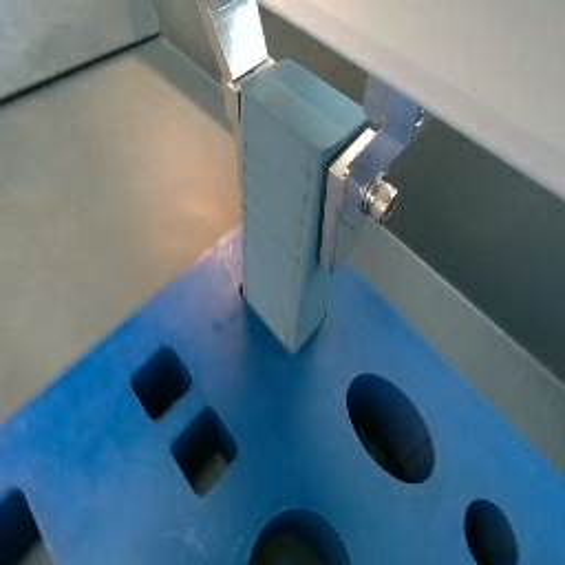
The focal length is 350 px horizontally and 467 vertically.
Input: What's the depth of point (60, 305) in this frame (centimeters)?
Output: 22.8 centimeters
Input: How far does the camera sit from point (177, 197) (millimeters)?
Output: 285 millimeters
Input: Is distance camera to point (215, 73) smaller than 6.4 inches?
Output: nope
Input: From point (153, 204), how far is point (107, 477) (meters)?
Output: 0.178 meters
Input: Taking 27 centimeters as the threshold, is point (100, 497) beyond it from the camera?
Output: nope
